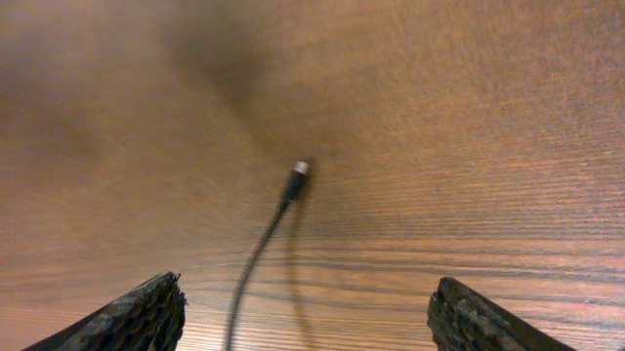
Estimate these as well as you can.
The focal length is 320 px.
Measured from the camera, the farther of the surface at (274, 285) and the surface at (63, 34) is the surface at (63, 34).
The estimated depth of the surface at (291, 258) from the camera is 19.7 centimeters.
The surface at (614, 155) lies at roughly 14.2 centimeters from the camera.
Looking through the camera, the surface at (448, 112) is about 17.1 centimeters away.
